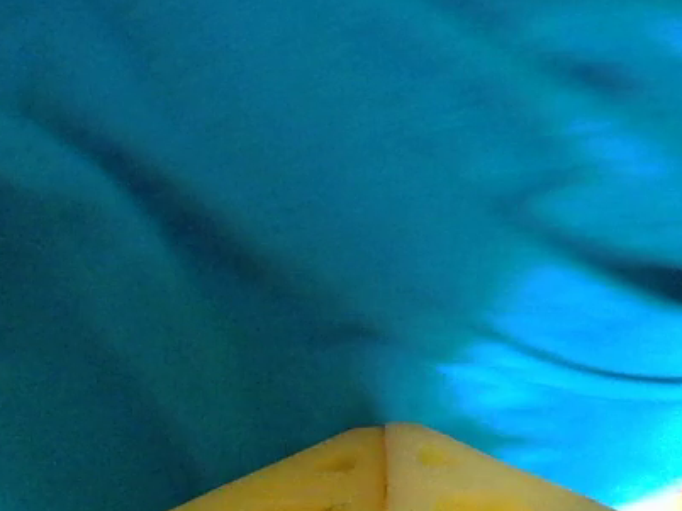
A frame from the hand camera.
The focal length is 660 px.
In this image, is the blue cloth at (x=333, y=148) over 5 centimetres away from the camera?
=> Yep.
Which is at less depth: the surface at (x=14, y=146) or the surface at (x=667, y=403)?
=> surface at (x=14, y=146)
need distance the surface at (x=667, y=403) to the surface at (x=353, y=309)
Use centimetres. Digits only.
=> 6.7
